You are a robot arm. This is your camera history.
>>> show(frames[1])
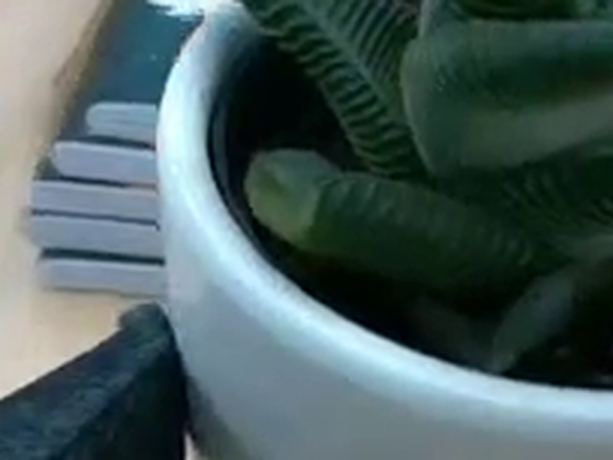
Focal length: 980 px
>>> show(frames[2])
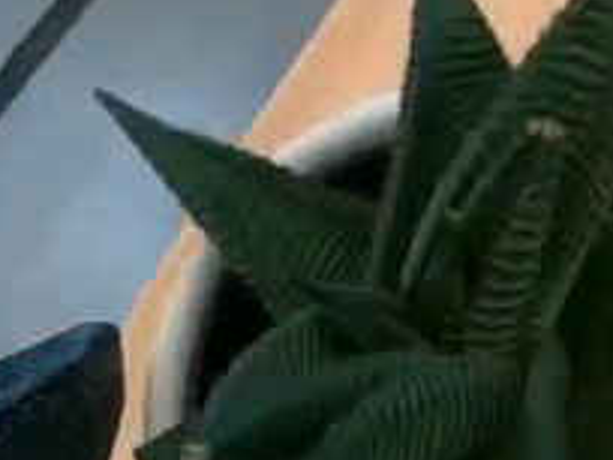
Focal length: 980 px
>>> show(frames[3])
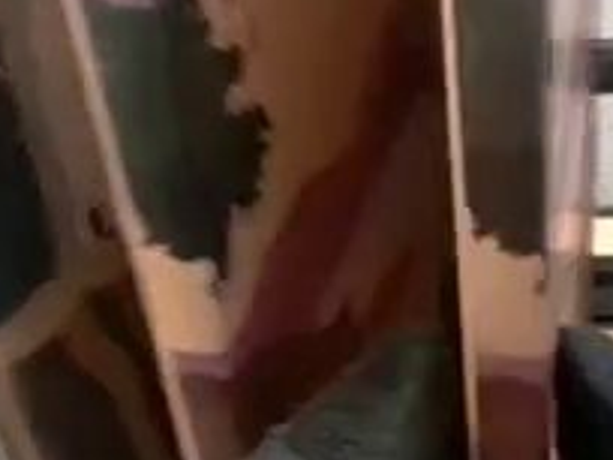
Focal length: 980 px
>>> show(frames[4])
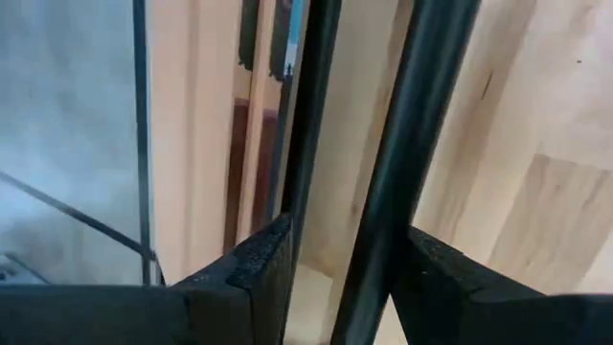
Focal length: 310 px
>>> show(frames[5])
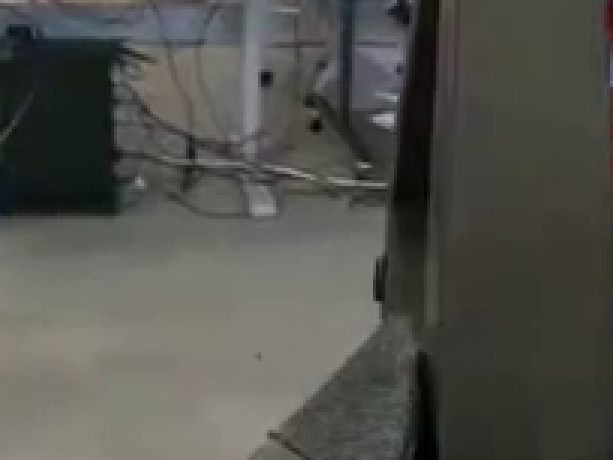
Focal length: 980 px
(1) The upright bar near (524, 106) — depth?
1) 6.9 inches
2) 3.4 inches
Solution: 2) 3.4 inches
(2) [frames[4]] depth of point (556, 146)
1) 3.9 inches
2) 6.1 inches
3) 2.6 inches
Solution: 2) 6.1 inches
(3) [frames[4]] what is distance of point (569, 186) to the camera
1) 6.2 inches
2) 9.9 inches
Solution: 1) 6.2 inches
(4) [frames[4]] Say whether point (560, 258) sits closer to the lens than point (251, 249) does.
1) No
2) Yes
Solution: 1) No
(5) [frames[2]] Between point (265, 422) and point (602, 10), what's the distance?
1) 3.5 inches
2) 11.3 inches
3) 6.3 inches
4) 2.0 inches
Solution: 4) 2.0 inches
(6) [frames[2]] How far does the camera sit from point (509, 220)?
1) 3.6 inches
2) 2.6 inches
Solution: 1) 3.6 inches
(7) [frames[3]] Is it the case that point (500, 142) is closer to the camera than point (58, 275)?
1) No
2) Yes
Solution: 2) Yes
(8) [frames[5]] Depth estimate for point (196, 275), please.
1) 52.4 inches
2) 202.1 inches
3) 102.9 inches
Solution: 3) 102.9 inches
